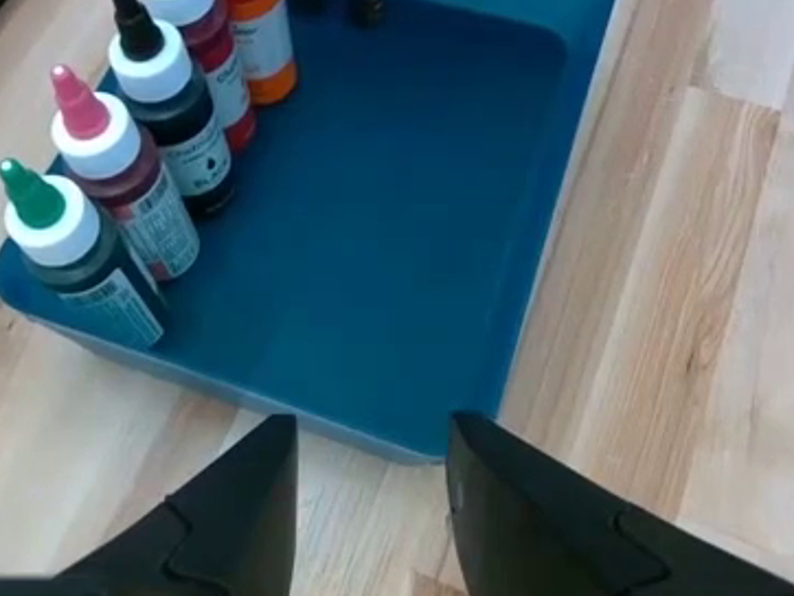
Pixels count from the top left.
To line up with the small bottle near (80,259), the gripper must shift left.
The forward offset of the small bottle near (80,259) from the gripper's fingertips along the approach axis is 5 inches.
